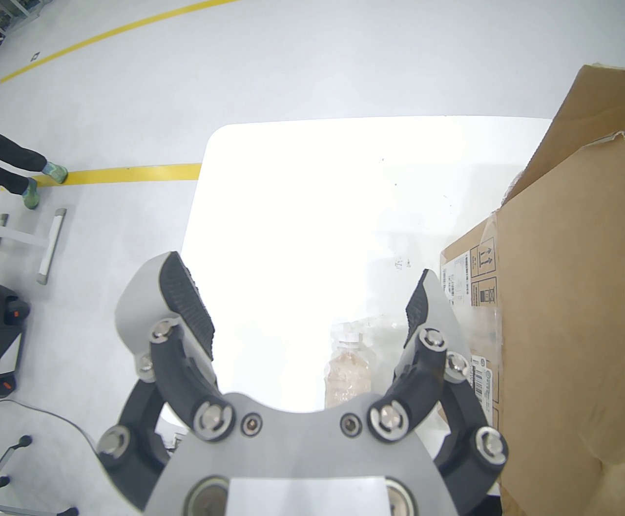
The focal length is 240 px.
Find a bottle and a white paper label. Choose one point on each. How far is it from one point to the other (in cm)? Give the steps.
Bottle: at (348, 378), depth ≈ 32.0 cm
White paper label: at (480, 378), depth ≈ 21.6 cm
Difference across the image ≈ 12.0 cm
Depth difference = 32.0 - 21.6 = 10.4 cm
Total distance = √(difference across the image² + depth difference²) = √(12.0² + 10.4²) = 15.9 cm
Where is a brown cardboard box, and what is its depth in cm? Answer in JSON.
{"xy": [558, 242], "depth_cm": 13.6}
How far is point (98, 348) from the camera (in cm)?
114.3
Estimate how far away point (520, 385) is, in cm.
16.1
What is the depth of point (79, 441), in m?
1.036
